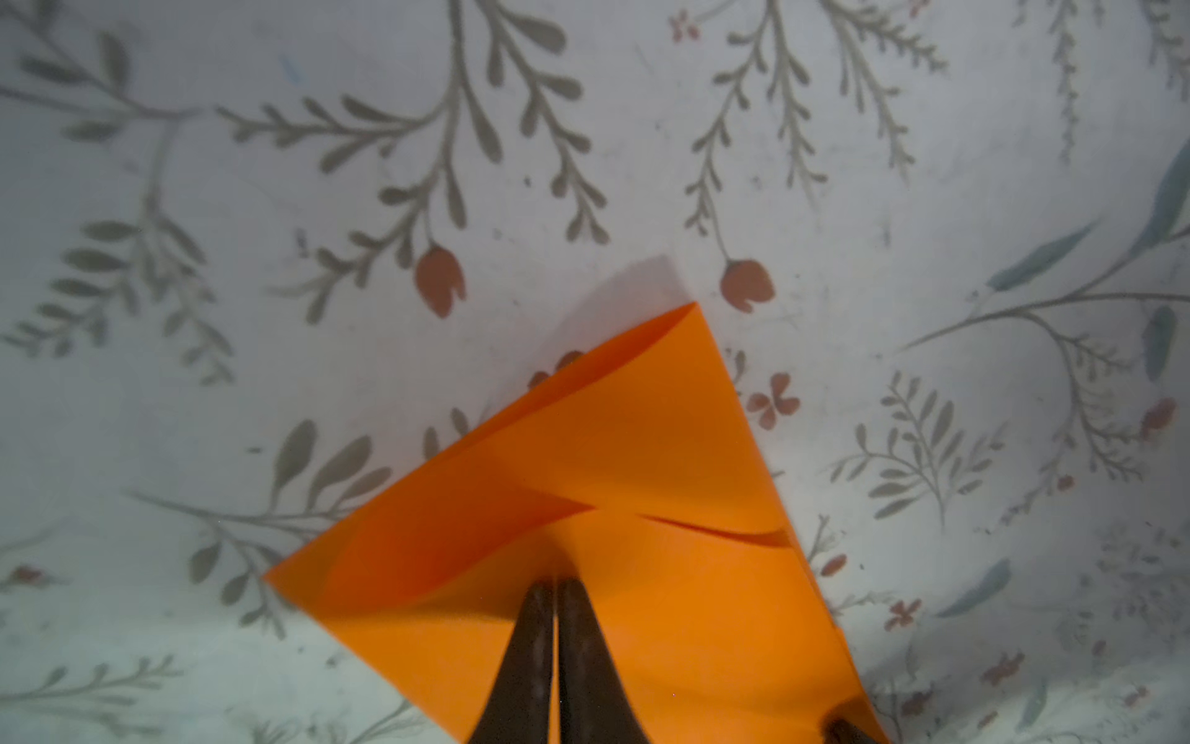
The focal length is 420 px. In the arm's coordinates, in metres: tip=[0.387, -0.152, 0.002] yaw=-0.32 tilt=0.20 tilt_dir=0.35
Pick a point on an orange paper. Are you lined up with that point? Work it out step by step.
Orange paper: at (609, 484)
Where the gripper would land: (553, 596)
Offset right in the picture ≈ 0.011 m
Offset up in the picture ≈ 0.029 m
Picture right, in the arm's axes = (cos(yaw), sin(yaw)) = (cos(-0.32), sin(-0.32)) = (0.949, -0.315)
Picture up, in the arm's axes = (-sin(yaw), cos(yaw)) = (0.315, 0.949)
Move = offset right · picture right + offset up · picture up = 0.011 · (0.949, -0.315) + 0.029 · (0.315, 0.949) = (0.020, 0.024) m
Target = tip + move = (0.387, -0.152) + (0.020, 0.024) = (0.407, -0.128) m
Distance to move = √(0.020² + 0.024²) = 0.031 m
Lined up (within 0.02 m)? 0.031 ≥ 0.02, so no
